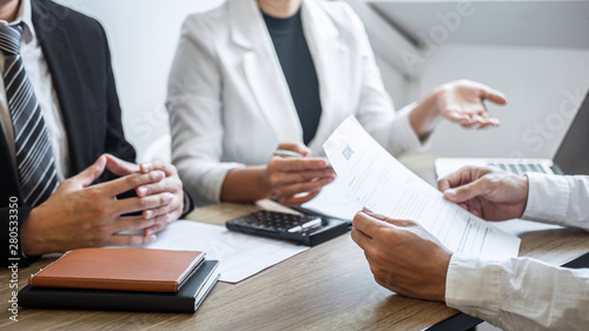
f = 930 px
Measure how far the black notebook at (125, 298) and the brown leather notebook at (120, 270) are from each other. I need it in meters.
0.038
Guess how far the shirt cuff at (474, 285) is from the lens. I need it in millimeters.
944
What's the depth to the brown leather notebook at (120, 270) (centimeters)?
95.9
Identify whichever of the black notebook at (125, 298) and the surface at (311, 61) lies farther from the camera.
surface at (311, 61)
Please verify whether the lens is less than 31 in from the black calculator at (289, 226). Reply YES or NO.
NO
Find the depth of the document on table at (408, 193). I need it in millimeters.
1109
